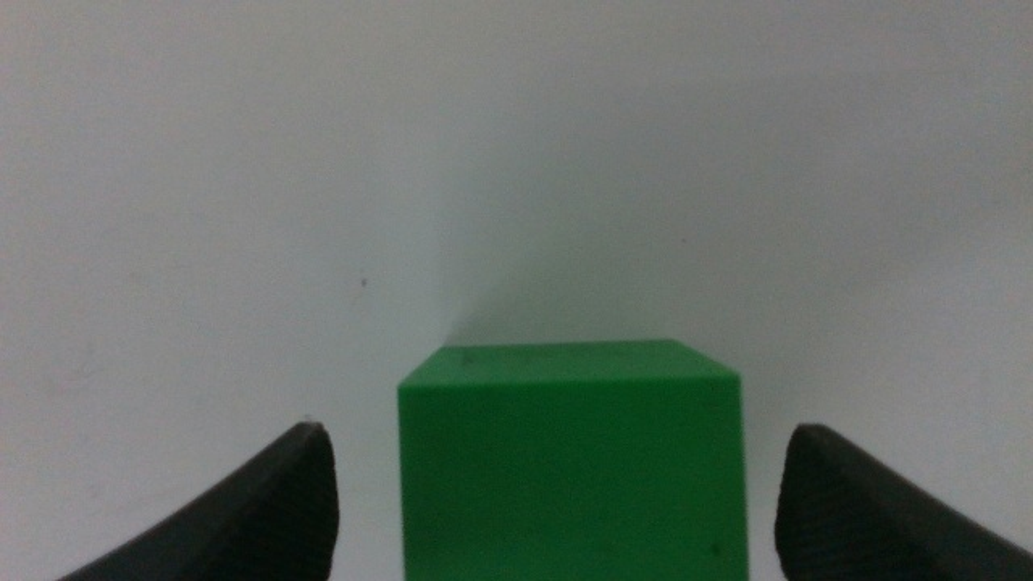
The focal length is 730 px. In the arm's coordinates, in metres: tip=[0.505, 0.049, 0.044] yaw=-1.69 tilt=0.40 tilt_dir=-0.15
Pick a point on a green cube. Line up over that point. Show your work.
Green cube: at (570, 460)
Spot straight below the gripper: (550, 491)
Offset right in the image ~ 0.002 m
Offset up in the image ~ 0.008 m
Image right, in the arm's axes = (cos(yaw), sin(yaw)) = (cos(-1.69), sin(-1.69)) = (-0.119, -0.993)
Image up, in the arm's axes = (-sin(yaw), cos(yaw)) = (0.993, -0.119)
Move = offset right * image right + offset up * image up = 0.002 * (-0.119, -0.993) + 0.008 * (0.993, -0.119) = (0.008, -0.003) m
Target = tip + move = (0.505, 0.049) + (0.008, -0.003) = (0.513, 0.046) m
Length of the move = sqrt(0.008**2 + (-0.003)**2) = 0.009 m
Lined up to begin with (within 0.02 m)? 0.009 < 0.02, so yes
